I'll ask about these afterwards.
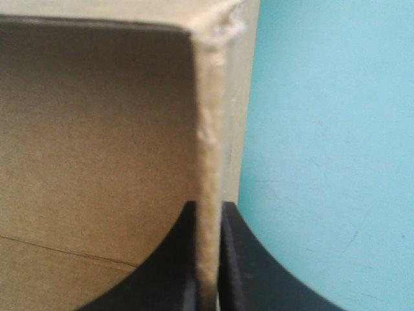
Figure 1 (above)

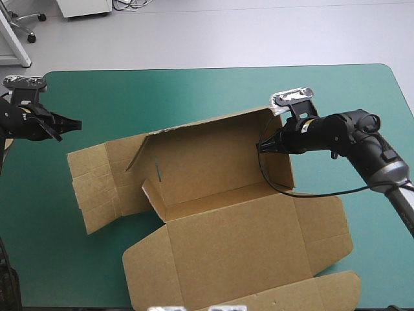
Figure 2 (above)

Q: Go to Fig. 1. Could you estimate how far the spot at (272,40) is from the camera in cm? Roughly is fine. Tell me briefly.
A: Looks like 33 cm.
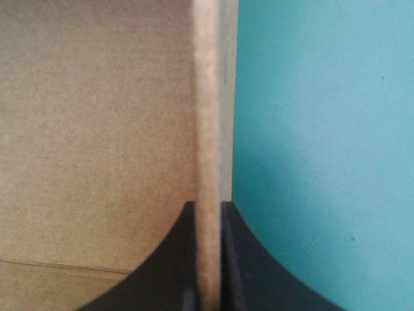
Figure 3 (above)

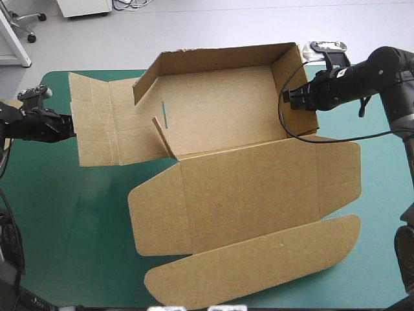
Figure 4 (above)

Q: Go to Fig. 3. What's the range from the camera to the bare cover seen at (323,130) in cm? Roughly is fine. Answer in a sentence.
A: The bare cover seen at (323,130) sits about 35 cm away.
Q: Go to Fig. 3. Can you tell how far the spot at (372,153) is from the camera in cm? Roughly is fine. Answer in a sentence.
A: The camera is 33 cm from the spot at (372,153).
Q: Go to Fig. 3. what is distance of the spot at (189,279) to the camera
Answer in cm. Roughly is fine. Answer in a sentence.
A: That's 7 cm.
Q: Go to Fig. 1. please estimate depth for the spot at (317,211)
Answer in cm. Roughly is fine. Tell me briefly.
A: About 28 cm from the camera.
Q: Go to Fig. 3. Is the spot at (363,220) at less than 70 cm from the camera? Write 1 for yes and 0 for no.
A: 1
